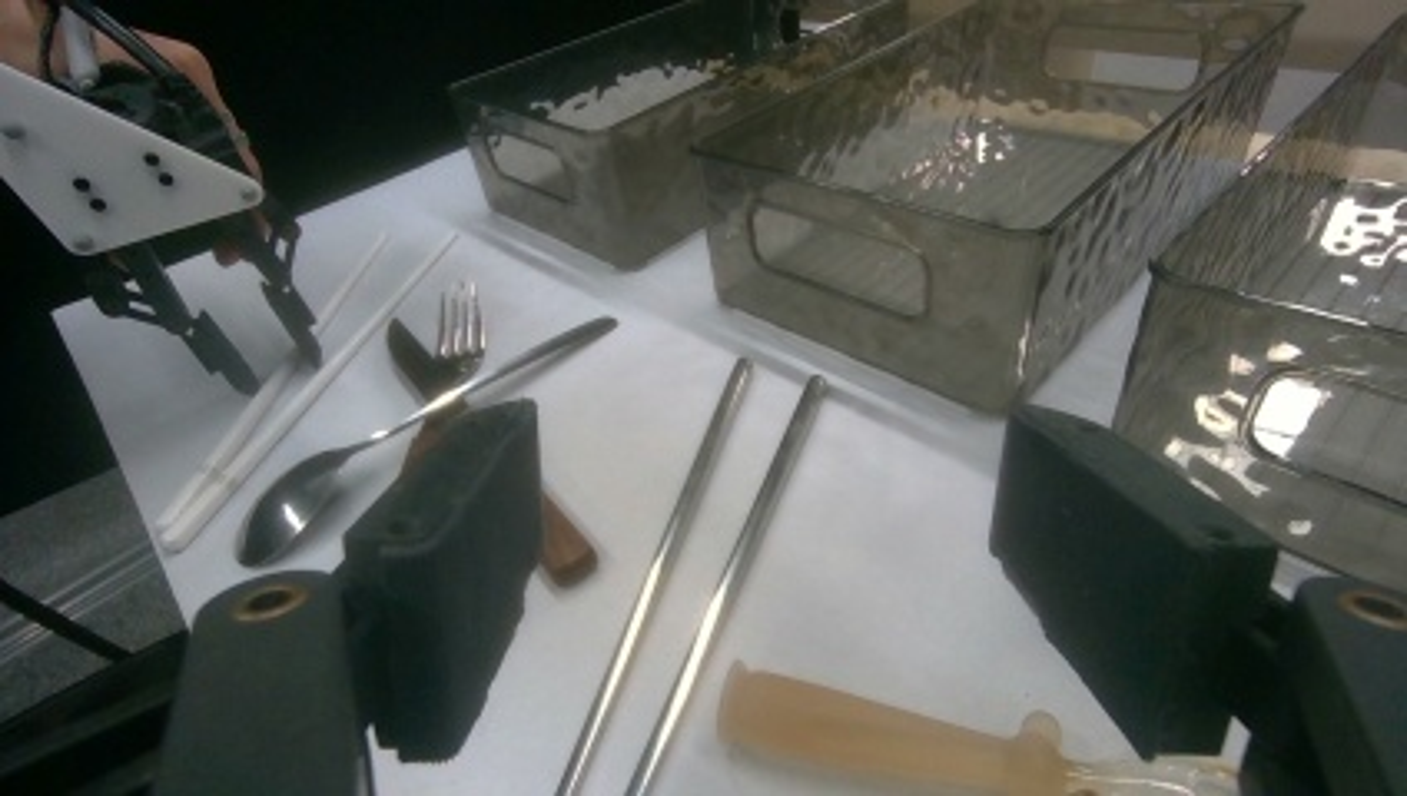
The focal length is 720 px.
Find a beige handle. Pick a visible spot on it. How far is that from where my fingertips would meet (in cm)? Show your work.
Where the fingertips would meet: pixel (759, 441), depth ~ 11.2 cm
Beige handle: pixel (804, 721), depth ~ 17.5 cm
Ahead = object depth - fingertip depth = 17.5 - 11.2 = 6.3 cm
Right of the fingertips ~ 1.6 cm
Down from the fingertips ~ 7.2 cm
Distance = sqrt(ahead**2 + right**2 + down**2) = sqrt(6.3**2 + 1.6**2 + 7.2**2) = 9.7 cm
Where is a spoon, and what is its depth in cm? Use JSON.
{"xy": [290, 505], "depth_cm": 26.7}
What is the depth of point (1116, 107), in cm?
41.1
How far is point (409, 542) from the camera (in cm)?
6.8
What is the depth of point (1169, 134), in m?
0.263
